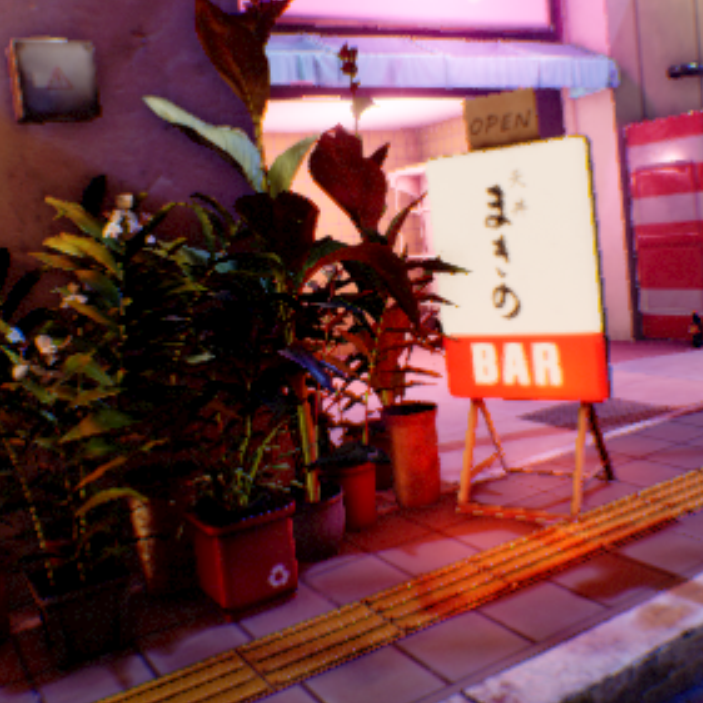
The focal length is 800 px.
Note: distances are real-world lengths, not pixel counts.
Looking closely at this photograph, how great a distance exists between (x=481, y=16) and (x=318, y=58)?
2205 mm

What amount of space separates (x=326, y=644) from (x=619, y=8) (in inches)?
272

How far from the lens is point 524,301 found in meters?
3.73

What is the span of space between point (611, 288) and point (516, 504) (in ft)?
15.2

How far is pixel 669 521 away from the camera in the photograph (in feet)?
11.4

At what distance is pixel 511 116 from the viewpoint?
3651 millimetres

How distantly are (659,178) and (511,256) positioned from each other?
433cm

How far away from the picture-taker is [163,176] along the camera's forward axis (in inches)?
140

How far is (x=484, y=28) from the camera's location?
7.18 metres

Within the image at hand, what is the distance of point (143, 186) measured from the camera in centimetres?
351

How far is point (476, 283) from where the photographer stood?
3.86m

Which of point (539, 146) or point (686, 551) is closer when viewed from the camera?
point (686, 551)

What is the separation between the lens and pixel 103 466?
9.14ft

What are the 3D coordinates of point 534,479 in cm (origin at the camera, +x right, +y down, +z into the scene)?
(95, 64, 422)

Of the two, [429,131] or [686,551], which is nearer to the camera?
[686,551]

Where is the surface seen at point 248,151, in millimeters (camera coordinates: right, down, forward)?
(-449, -889, 3455)

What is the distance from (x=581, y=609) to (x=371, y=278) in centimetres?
165

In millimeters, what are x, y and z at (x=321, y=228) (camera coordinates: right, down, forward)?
(-331, -1395, 8826)

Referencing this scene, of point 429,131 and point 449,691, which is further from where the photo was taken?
point 429,131

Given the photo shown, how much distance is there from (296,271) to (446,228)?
0.95 metres

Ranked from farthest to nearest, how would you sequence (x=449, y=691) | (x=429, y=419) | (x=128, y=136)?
(x=429, y=419) → (x=128, y=136) → (x=449, y=691)

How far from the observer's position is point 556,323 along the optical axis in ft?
12.0

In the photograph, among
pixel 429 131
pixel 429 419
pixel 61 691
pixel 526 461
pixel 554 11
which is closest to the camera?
pixel 61 691
